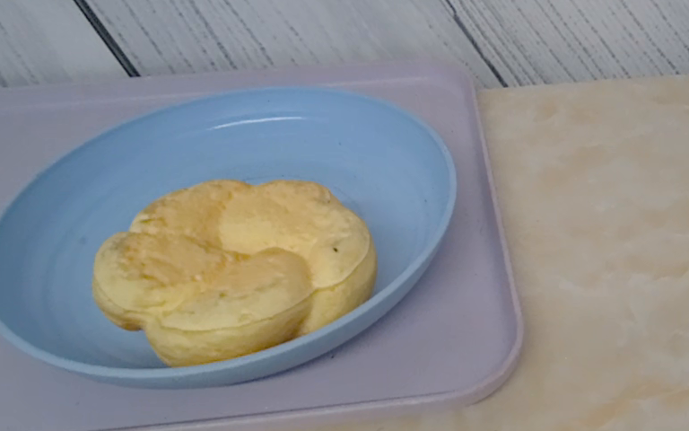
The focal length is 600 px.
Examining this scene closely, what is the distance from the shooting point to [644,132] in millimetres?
340

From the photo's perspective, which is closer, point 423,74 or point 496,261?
point 496,261

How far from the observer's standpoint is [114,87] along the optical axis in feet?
1.463

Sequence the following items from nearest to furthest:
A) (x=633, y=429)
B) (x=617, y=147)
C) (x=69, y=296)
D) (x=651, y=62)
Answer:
(x=633, y=429)
(x=69, y=296)
(x=617, y=147)
(x=651, y=62)

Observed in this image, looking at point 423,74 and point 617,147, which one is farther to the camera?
point 423,74

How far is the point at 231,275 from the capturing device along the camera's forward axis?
0.226 meters

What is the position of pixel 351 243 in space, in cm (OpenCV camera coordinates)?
(0.4, 1.1, 22.8)

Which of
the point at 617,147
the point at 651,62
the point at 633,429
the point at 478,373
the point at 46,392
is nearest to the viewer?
the point at 633,429

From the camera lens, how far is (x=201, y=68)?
45.2cm

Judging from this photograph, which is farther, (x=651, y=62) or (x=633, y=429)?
(x=651, y=62)

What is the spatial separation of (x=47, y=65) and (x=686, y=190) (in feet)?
1.320

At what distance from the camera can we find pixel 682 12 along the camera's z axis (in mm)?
379

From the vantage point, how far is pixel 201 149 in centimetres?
36.1

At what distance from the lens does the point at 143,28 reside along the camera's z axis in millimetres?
446

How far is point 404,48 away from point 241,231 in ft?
0.722

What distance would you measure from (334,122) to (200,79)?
113 mm

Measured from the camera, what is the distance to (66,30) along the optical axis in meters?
0.453

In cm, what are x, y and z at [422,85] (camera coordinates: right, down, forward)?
(5.5, -7.6, 41.5)

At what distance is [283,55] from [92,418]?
0.867 ft

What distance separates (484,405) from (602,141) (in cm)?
19.4

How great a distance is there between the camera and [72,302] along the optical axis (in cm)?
29.1

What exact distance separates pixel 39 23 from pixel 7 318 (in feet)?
0.803

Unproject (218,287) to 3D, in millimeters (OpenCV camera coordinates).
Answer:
(-40, 25, 222)
